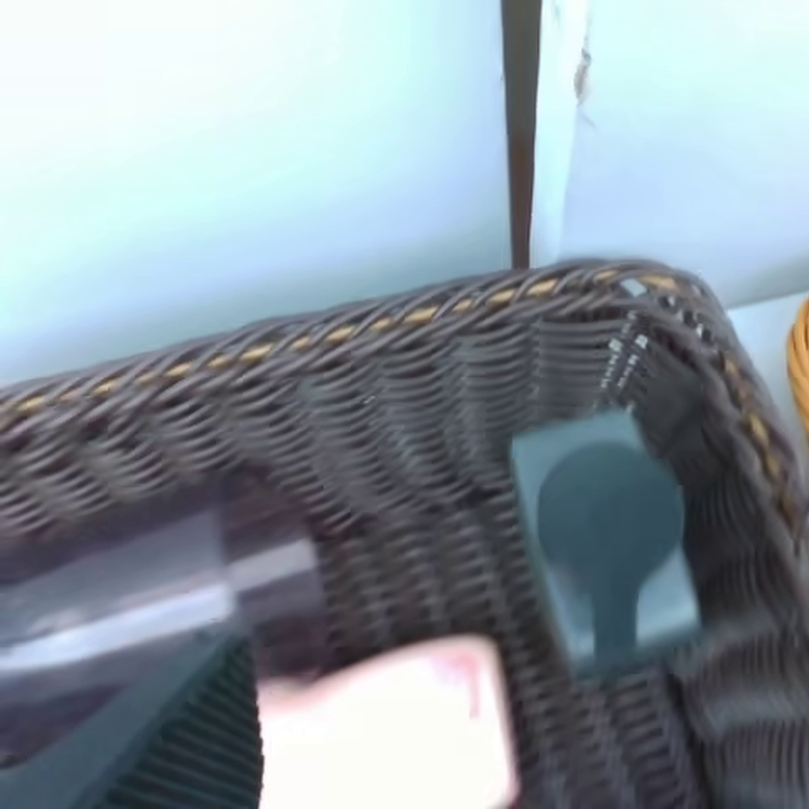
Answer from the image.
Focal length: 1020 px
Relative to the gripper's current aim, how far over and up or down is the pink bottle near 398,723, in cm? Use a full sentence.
Before approaching the pink bottle near 398,723, the arm must first move 4.5 cm left and 12.1 cm down.

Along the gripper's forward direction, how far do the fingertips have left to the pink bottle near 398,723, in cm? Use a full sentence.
The forward distance from the fingertips along the approach axis to the pink bottle near 398,723 is 13.3 cm.

